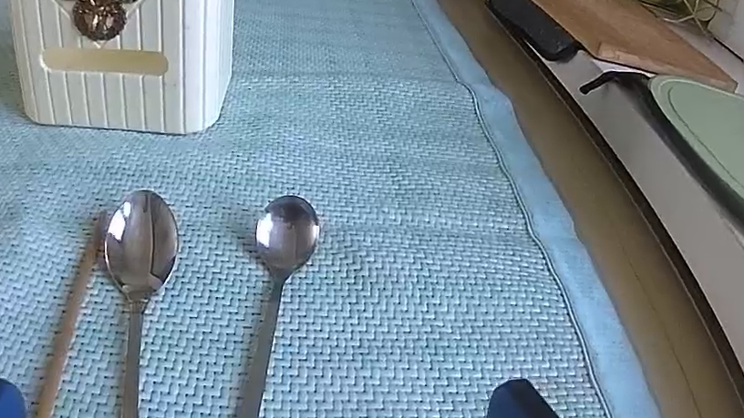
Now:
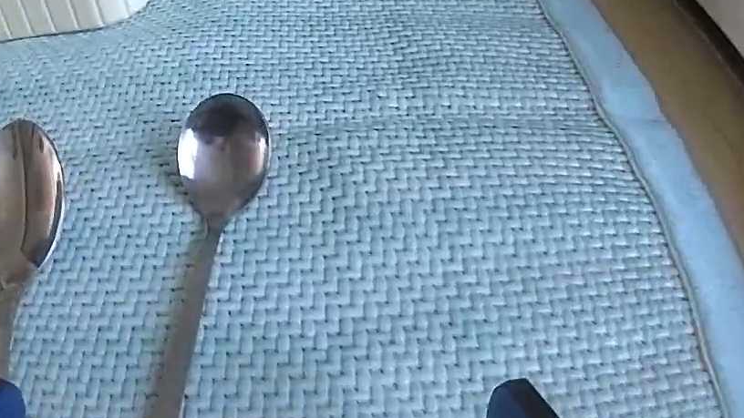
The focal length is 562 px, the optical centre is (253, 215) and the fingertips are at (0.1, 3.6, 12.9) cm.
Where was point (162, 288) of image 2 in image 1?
[246, 312]
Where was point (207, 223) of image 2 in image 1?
[275, 276]
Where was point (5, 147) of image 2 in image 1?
[138, 205]
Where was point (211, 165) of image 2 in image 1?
[281, 239]
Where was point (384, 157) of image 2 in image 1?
[386, 248]
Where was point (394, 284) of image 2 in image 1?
[392, 322]
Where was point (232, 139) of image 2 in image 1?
[295, 224]
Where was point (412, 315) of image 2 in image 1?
[404, 340]
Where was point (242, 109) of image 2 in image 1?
[302, 206]
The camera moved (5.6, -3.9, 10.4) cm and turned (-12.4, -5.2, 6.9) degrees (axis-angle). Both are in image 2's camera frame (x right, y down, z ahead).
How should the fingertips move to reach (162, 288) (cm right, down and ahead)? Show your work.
Match in image 1: (246, 312)
Lens distortion: small
Corrected for the turn = (246, 312) rotated by (12.4, 5.2, -6.9) degrees = (301, 187)
Parallax in x = 301 - 162 = 139 px
Pixels from centre = 301 - 253 = 48 px
Depth = (focal length * move right - pixels from centre * move ahead) / parallax = (562 * 5.6 - 48 * 10.4) / 139 = (3147.2 - 499.2) / 139 = 2648 / 139 = 19.1 cm
Right of the camera = (x - centre x) * depth / focal length = (162 - 253) * 19.1 / 562 = -3.1 cm
Down from the camera = (y - centre y) * depth / focal length = (288 - 215) * 19.1 / 562 = 2.5 cm
From the fingertips = (right, down, depth) - fingertips = (-3.1, 2.5, 19.1) - (0.1, 3.6, 12.9) = (-3.2, -1.1, 6.2) cm
Is that point where the fingertips would close? no
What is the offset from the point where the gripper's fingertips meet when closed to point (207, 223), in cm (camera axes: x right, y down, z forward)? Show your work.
Match in image 1: (275, 276)
Lens distortion: small
Corrected for the turn = (275, 276) rotated by (12.4, 5.2, -6.9) degrees = (326, 148)
Parallax in x = 326 - 207 = 119 px
Pixels from centre = 326 - 253 = 73 px
Depth = (focal length * move right - pixels from centre * move ahead) / parallax = (562 * 5.6 - 73 * 10.4) / 119 = (3147.2 - 759.2) / 119 = 2388 / 119 = 20.1 cm
Right of the camera = (x - centre x) * depth / focal length = (207 - 253) * 20.1 / 562 = -1.6 cm
Down from the camera = (y - centre y) * depth / focal length = (223 - 215) * 20.1 / 562 = 0.3 cm
From the fingertips = (right, down, depth) - fingertips = (-1.6, 0.3, 20.1) - (0.1, 3.6, 12.9) = (-1.7, -3.3, 7.2) cm
Is that point where the fingertips would close? no
